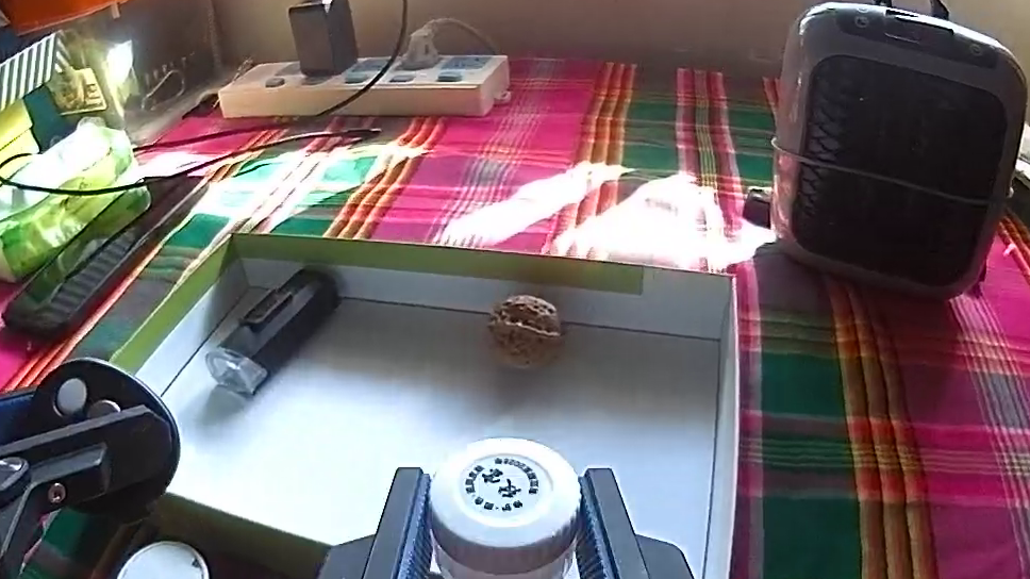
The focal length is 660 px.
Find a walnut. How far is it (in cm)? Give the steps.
Position in the image: (528, 332)
Opposite edges: (514, 296), (538, 365)
Apparent size = sqrt((538 - 514)**2 + (365 - 296)**2) = 73 px
Actual size ~ 2.9 cm
Distance from the camera = focal length * actual size / apparent size = 660 * 2.9 / 73 = 26.2 cm
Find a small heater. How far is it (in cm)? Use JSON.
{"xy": [900, 120], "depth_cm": 23.2}
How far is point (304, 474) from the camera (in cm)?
23.6
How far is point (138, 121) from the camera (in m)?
0.567
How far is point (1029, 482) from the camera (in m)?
0.194
